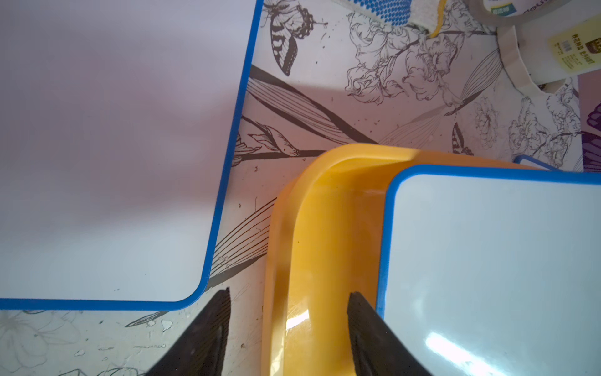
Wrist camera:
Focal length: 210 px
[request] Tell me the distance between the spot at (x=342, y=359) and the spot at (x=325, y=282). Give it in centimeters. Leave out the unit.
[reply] 7.1
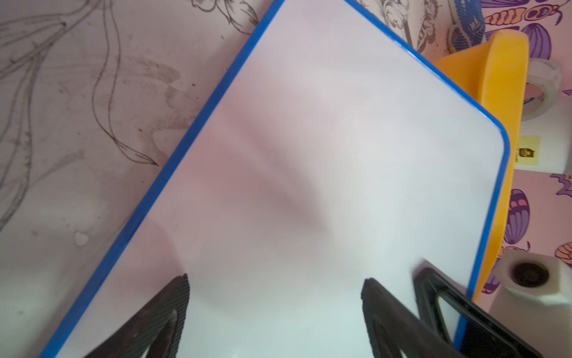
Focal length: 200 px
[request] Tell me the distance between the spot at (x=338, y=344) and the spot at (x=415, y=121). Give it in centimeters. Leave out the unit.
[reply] 15.3
